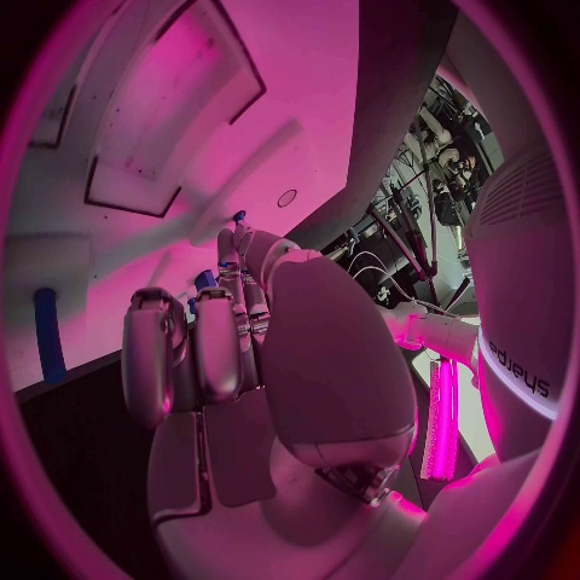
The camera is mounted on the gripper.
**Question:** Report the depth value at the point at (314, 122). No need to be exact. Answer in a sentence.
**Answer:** The point at (314, 122) is at a depth of 9 cm.

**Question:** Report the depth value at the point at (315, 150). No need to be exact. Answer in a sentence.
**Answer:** The point at (315, 150) is at a depth of 12 cm.

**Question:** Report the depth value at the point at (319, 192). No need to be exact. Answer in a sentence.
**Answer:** The point at (319, 192) is at a depth of 20 cm.

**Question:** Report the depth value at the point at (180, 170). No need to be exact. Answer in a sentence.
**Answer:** The point at (180, 170) is at a depth of 6 cm.

